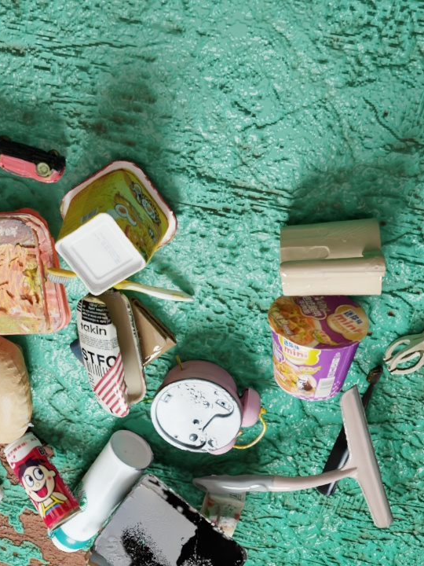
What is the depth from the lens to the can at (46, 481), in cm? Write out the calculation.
Opposite edges: (15, 440), (65, 521)
Real span parallel to the image plane ≈ 13.5 cm
Span in pixels = √((65 - 15)² + (521 - 440)²) = 95 px
Focal length ≈ 720 px
Depth = focal length × real span / span in pixels = 720 × 13.5 / 95 = 102.3 cm
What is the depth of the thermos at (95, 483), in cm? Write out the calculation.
Opposite edges: (140, 436), (61, 550)
Real span parallel to the image plane ≈ 20.1 cm
Span in pixels = √((140 - 61)² + (550 - 436)²) = 139 px
Depth = focal length × real span / span in pixels = 720 × 20.1 / 139 = 104.1 cm
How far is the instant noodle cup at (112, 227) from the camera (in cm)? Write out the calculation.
Opposite edges: (48, 273), (152, 182)
Real span parallel to the image plane ≈ 15.4 cm
Span in pixels = √((152 - 48)² + (273 - 182)²) = 138 px
Depth = focal length × real span / span in pixels = 720 × 15.4 / 138 = 80.3 cm
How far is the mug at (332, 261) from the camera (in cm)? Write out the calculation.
Opposite edges: (280, 256), (384, 256)
Real span parallel to the image plane ≈ 11.1 cm
Span in pixels = 384 - 280 = 104 px
Depth = focal length × real span / span in pixels = 720 × 11.1 / 104 = 76.8 cm
